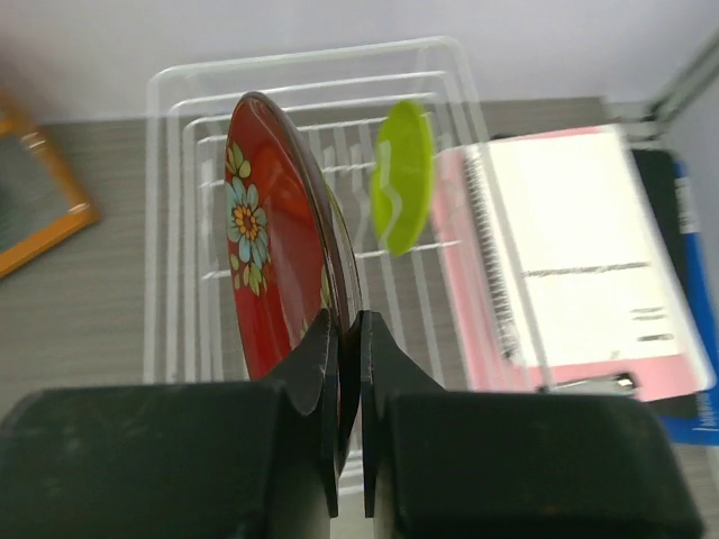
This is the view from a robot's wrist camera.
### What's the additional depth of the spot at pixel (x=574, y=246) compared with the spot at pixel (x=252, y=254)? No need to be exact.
9 inches

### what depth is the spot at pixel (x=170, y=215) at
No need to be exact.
20 inches

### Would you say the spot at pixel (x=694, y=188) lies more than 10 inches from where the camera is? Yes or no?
yes

